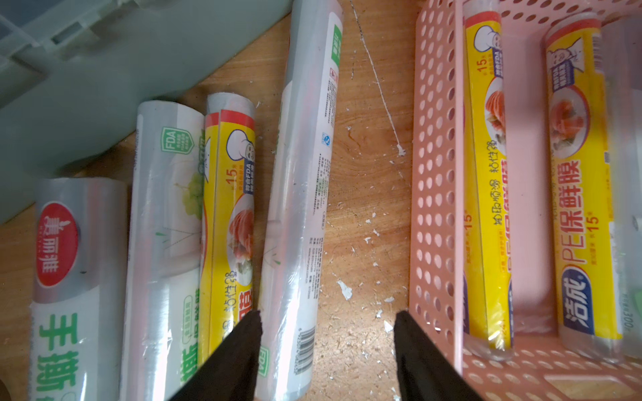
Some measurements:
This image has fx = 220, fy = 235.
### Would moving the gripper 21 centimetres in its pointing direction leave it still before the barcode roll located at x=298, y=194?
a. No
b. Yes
a. No

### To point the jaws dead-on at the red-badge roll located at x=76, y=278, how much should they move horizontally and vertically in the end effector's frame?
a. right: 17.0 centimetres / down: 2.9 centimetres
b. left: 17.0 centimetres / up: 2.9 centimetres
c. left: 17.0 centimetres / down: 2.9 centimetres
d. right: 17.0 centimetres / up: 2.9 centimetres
c. left: 17.0 centimetres / down: 2.9 centimetres

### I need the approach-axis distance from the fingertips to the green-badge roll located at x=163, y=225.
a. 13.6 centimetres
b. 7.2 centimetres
b. 7.2 centimetres

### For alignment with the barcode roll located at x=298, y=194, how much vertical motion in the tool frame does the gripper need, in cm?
up: 1.1 centimetres

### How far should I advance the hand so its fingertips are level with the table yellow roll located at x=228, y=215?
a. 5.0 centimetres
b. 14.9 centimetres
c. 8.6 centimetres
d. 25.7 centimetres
c. 8.6 centimetres

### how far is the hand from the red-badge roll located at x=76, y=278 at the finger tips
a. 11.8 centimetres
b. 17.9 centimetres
b. 17.9 centimetres

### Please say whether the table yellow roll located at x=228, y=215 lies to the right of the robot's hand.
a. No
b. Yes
a. No

